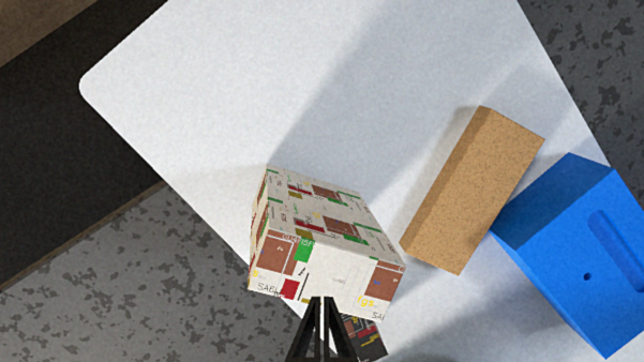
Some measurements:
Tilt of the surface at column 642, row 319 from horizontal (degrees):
0 deg
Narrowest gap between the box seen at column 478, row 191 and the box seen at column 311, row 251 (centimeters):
5 cm
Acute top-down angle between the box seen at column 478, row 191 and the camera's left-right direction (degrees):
63 deg
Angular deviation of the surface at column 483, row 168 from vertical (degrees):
90 deg
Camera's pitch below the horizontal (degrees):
72 deg
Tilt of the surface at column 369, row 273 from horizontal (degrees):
0 deg
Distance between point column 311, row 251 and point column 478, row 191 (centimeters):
17 cm
